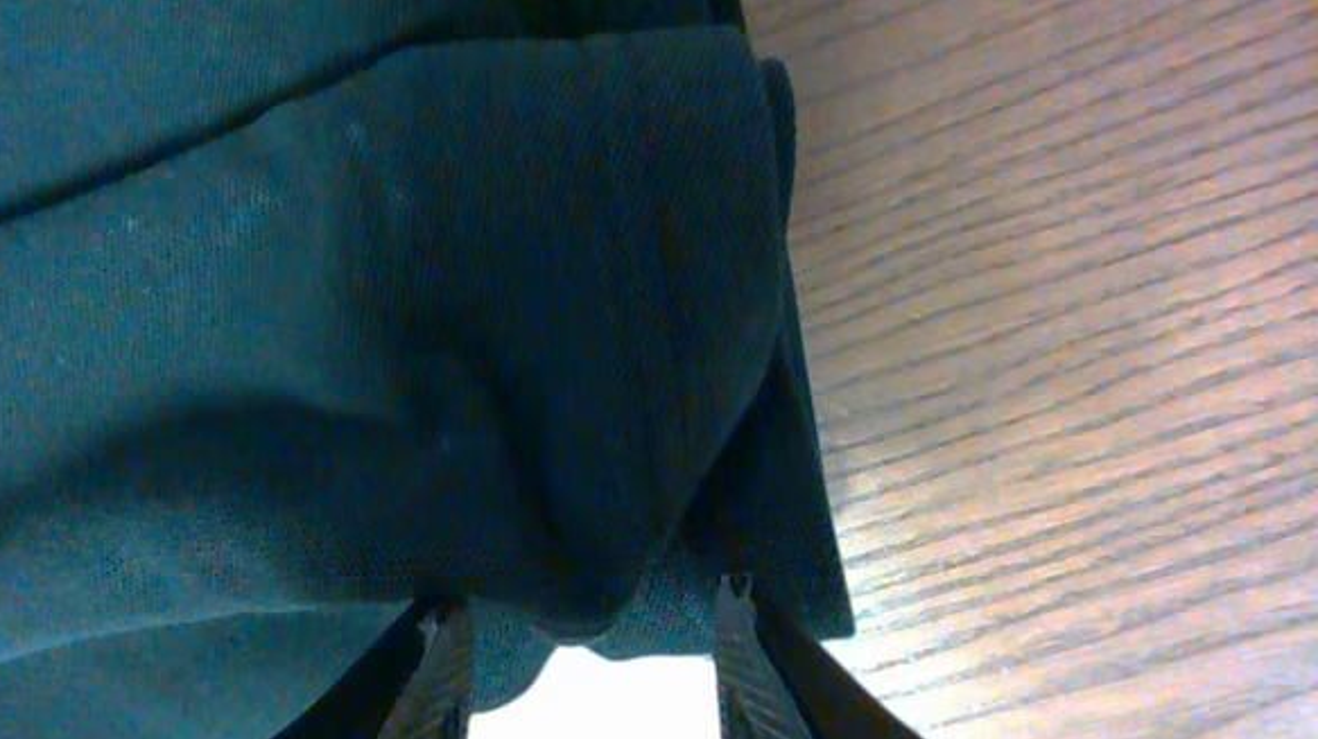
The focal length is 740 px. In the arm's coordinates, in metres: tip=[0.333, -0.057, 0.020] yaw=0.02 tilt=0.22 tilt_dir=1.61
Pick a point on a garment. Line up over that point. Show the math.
Garment: at (548, 414)
Going straight down, the gripper lands at: (586, 603)
Gap right in the image ≈ -0.005 m
Gap up in the image ≈ 0.027 m
Image right, in the arm's axes = (cos(yaw), sin(yaw)) = (cos(0.02), sin(0.02)) = (1.000, 0.020)
Image up, in the arm's axes = (-sin(yaw), cos(yaw)) = (-0.020, 1.000)
Move = gap right · image right + gap up · image up = -0.005 · (1.000, 0.020) + 0.027 · (-0.020, 1.000) = (-0.006, 0.027) m
Target = tip + move = (0.333, -0.057) + (-0.006, 0.027) = (0.327, -0.030) m
Distance to move = √((-0.006)² + 0.027²) = 0.028 m
Already lined up (within 0.02 m)? 0.028 ≥ 0.02, so no
